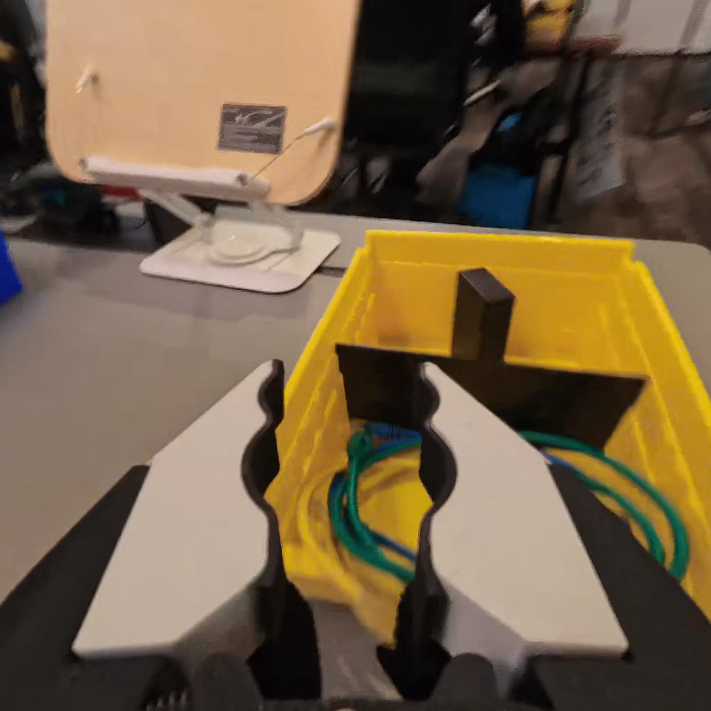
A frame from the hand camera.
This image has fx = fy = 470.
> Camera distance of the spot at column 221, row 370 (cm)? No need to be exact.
45 cm
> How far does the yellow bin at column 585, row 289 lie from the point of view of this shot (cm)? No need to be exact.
40 cm
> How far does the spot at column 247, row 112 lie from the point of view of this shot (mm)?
473 mm
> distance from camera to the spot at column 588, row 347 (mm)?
409 mm
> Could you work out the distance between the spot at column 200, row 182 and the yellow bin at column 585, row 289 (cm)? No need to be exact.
36 cm
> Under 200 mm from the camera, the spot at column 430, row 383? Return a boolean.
true
